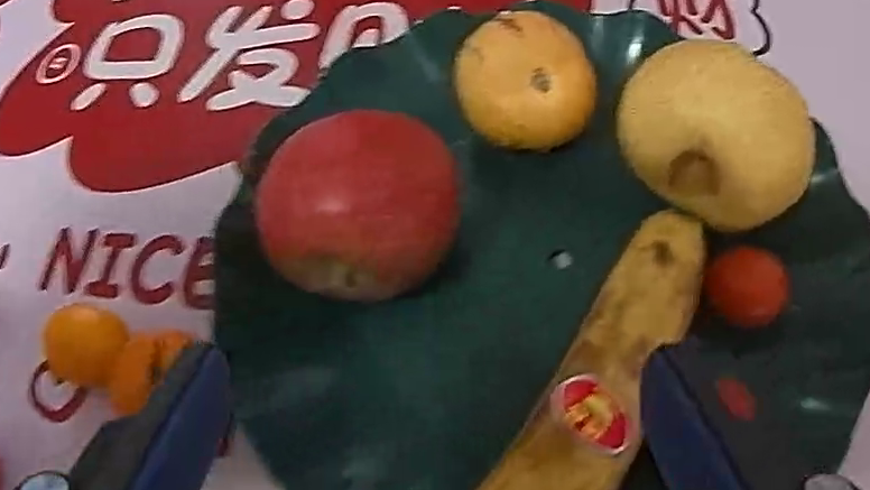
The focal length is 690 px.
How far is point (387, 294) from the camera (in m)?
0.220
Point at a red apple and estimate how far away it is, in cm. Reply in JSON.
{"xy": [360, 199], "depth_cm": 20.1}
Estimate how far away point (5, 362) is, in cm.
23.7
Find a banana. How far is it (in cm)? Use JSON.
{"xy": [579, 408], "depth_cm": 17.9}
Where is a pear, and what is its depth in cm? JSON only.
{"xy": [719, 131], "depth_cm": 20.7}
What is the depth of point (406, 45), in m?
0.289
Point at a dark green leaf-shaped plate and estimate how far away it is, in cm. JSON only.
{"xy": [410, 408], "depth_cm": 21.5}
